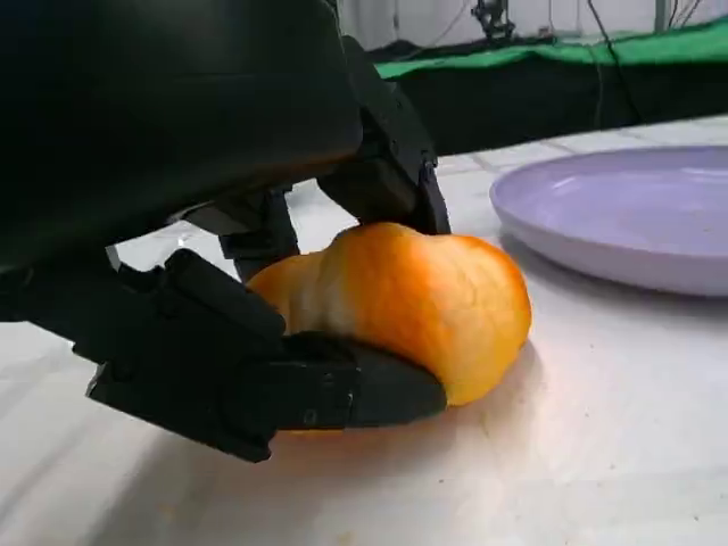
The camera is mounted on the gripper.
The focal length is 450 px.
Which of point x=281, y=444 and point x=647, y=54 is the camera farther from? -> Point x=647, y=54
Please tell me whether point x=415, y=484 or point x=611, y=258 is farther from the camera. -> Point x=611, y=258
need distance point x=328, y=482 to point x=611, y=258
[mm] -> 137 millimeters
What's the distance from my viewpoint to point x=527, y=382? [mm] -> 155 millimeters
Find the distance between point x=600, y=440 and the camera. [mm] -> 128 millimeters
Can you tell how far point x=328, y=482 is from the camera? [mm] -> 127 millimeters
Let me check the distance from point x=647, y=54 to point x=281, y=444. [mm] -> 880 millimeters
